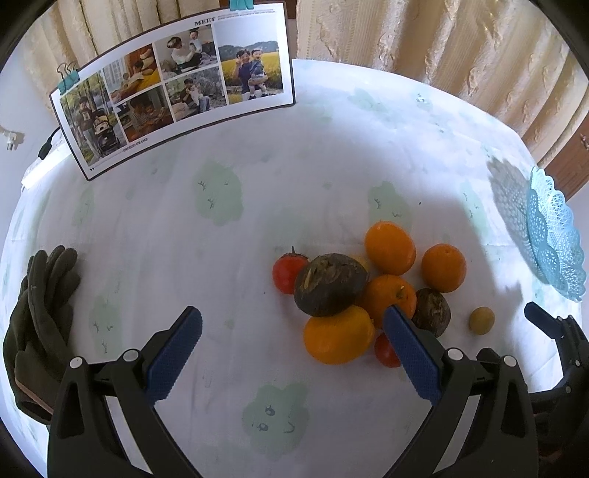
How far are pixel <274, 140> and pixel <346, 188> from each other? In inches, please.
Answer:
It comes to 3.6 in.
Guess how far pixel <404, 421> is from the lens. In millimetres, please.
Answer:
116 mm, roughly.
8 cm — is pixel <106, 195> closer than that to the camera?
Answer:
no
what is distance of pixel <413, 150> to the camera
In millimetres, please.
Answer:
Approximately 222 mm.
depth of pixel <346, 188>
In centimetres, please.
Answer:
Close to 19.5 cm.
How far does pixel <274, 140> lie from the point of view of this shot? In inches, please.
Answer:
The depth is 8.6 in.
